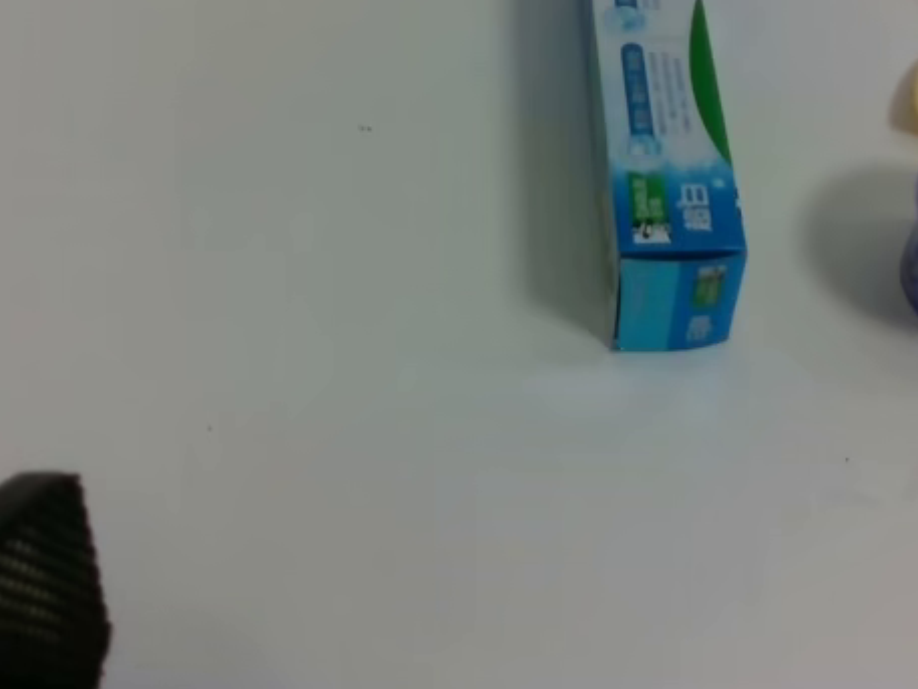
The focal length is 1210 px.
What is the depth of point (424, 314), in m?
0.44
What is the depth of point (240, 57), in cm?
52.0
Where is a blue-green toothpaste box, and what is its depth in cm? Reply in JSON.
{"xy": [669, 189], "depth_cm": 40.9}
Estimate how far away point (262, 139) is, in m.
0.49
